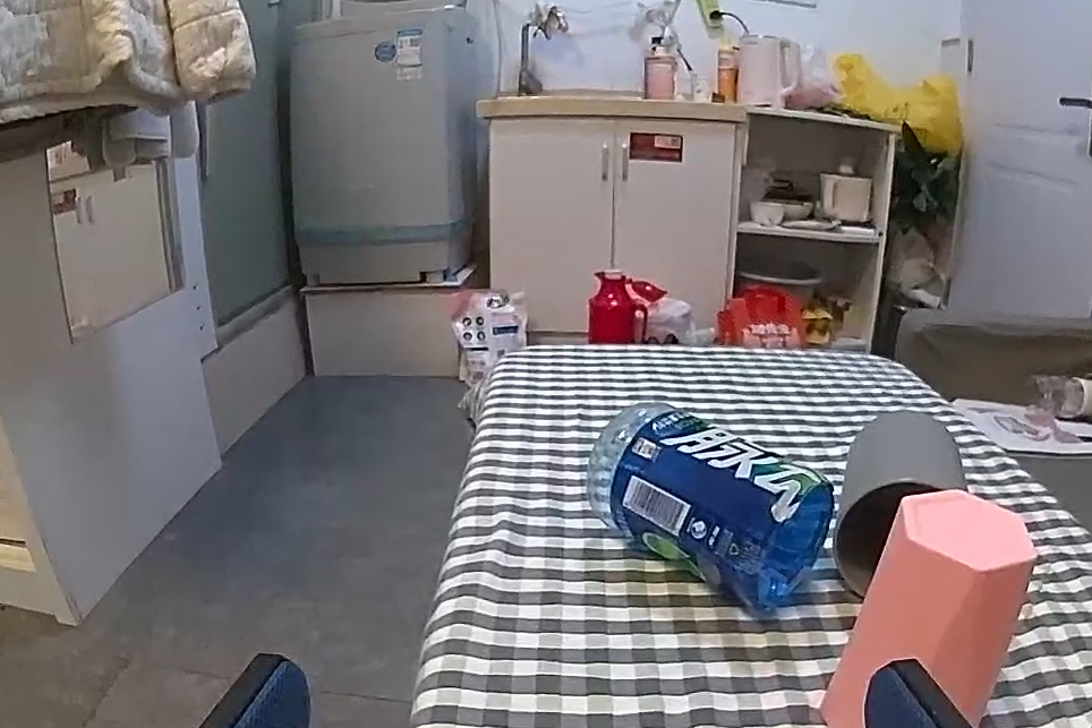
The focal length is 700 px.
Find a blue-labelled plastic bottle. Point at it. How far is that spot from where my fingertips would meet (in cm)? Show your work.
Where the fingertips would meet: at (582, 648), depth ≈ 13.1 cm
Blue-labelled plastic bottle: at (714, 504), depth ≈ 30.2 cm
Ahead = object depth − fingertip depth = 30.2 − 13.1 = 17.1 cm
Right of the fingertips ≈ 5.7 cm
Down from the fingertips ≈ -1.8 cm
Distance = √(ahead² + right² + down²) = √(17.1² + 5.7² + (-1.8)²) = 18.1 cm
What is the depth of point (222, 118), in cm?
140.3
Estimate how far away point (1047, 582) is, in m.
0.325
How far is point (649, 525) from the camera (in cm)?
32.6
